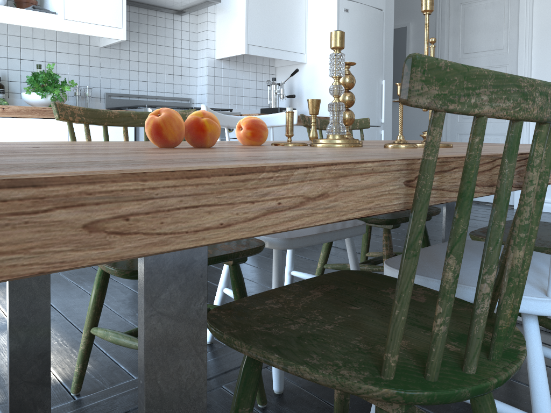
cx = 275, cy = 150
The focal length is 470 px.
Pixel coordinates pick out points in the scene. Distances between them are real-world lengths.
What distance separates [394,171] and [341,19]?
3.35 meters

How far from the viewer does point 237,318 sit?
2.54 feet

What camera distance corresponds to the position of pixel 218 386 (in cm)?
139

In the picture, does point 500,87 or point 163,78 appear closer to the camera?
point 500,87

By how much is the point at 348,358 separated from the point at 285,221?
315 millimetres

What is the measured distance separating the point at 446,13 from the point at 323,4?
229 cm

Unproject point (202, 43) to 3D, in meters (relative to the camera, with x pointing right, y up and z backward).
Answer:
(-0.58, 0.85, -3.77)

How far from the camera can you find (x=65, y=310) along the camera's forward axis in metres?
1.97

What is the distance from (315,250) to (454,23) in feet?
11.8

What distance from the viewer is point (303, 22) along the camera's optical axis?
3.88 metres

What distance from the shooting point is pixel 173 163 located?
0.44 meters

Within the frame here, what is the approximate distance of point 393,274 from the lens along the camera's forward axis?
108cm

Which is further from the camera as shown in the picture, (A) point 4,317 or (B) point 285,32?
(B) point 285,32

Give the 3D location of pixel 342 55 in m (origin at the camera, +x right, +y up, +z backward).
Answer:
(0.18, 0.25, -1.25)

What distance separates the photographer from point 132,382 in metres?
1.41

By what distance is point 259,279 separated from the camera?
7.95 feet

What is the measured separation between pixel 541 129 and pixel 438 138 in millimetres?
182

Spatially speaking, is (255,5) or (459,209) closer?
(459,209)

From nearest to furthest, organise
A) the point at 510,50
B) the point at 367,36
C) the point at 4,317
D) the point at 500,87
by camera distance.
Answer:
1. the point at 500,87
2. the point at 4,317
3. the point at 367,36
4. the point at 510,50

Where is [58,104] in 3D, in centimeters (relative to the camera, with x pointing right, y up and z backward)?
(-59, 12, -129)

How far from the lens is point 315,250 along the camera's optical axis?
303cm

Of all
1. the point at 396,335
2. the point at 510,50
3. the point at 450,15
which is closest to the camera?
the point at 396,335

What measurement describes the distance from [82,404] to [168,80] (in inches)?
106
